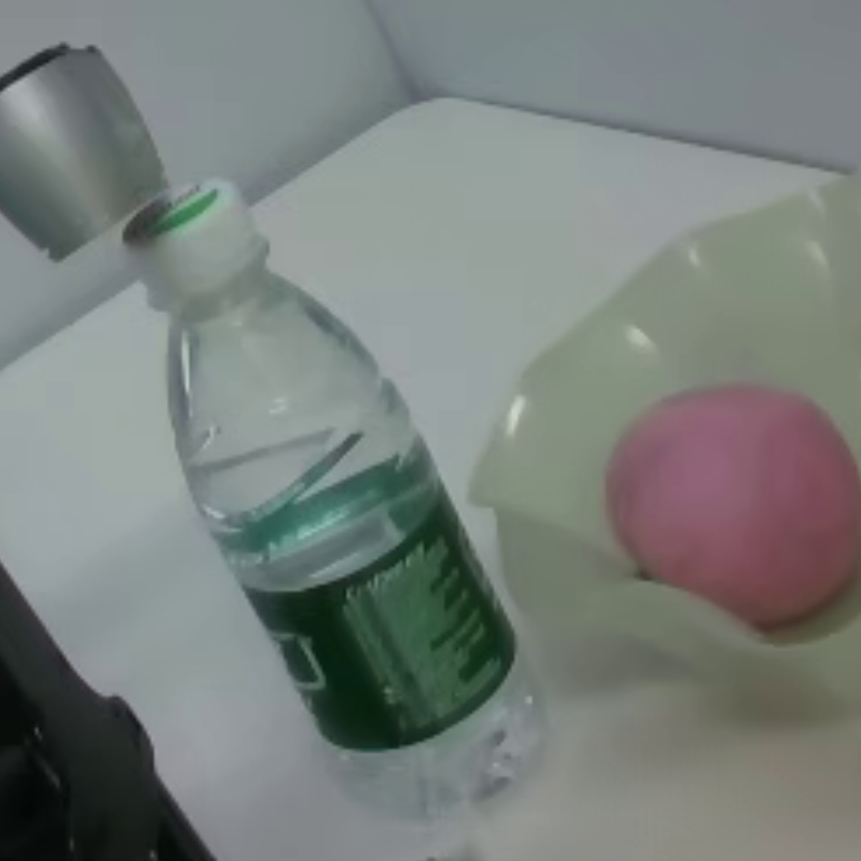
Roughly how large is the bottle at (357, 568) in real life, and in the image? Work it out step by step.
Real span ≈ 17.9 cm
Edge pixels: (170, 193), (474, 801)
Span in pixels = √((474 - 170)² + (801 - 193)²) = 680 px
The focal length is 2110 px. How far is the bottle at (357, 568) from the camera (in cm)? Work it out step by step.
Distance = focal length · real span / span in pixels = 2110 · 17.9 / 680 = 55.5 cm
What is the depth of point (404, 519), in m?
0.525
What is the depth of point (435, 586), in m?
0.529
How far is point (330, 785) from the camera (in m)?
0.590
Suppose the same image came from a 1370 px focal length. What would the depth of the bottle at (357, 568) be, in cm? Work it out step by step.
Distance = focal length · real span / span in pixels = 1370 · 17.9 / 680 = 36.1 cm
